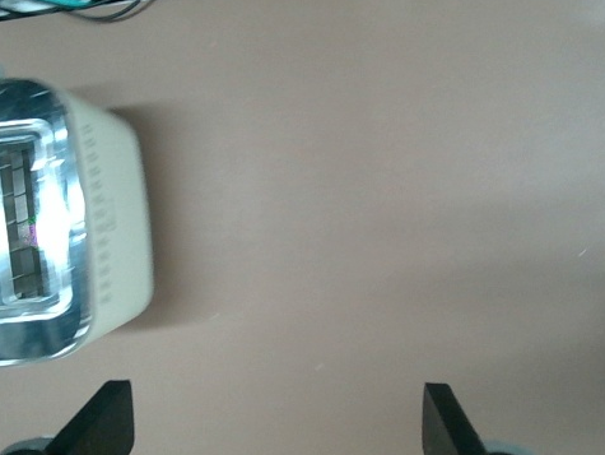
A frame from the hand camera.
the spot at [516, 386] observed depth (m): 0.59
the spot at [17, 435] observed depth (m): 0.61
the spot at [386, 297] depth estimate (m): 0.59
the spot at [23, 23] depth (m): 0.60
the spot at [175, 430] depth estimate (m): 0.60
the spot at [224, 346] camera depth (m): 0.60
range to the spot at [162, 416] (m): 0.60
